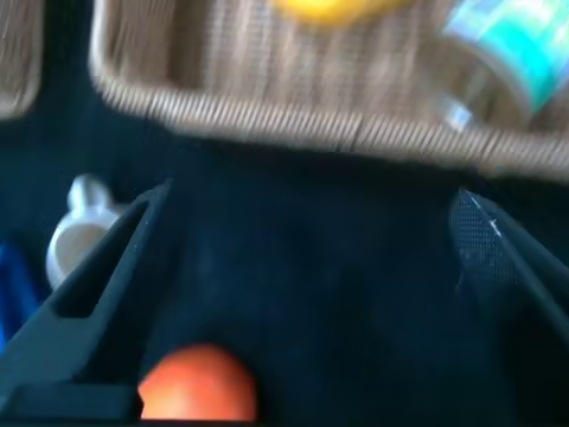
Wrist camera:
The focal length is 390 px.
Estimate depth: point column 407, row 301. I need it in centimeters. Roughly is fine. Roughly 24 cm
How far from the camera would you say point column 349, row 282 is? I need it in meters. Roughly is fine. Roughly 0.24 m
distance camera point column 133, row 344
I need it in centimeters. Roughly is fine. Roughly 9 cm
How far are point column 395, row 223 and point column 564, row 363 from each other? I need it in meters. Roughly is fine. Roughly 0.16 m
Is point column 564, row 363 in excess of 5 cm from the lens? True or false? True
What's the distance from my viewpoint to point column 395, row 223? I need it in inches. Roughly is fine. Roughly 9 in
